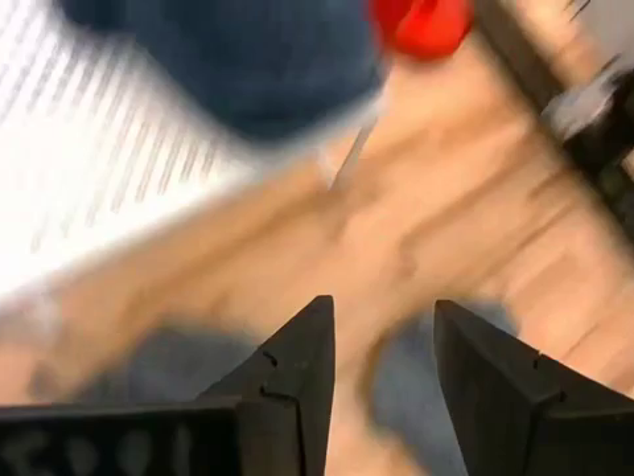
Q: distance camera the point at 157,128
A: About 0.334 m
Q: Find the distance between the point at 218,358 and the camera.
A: About 0.405 m
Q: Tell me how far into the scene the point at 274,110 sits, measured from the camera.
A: About 0.305 m
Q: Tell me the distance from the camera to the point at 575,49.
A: About 0.697 m
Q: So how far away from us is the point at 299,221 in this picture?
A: About 0.507 m
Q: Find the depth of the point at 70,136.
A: About 0.315 m
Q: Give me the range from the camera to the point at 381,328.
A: About 0.491 m
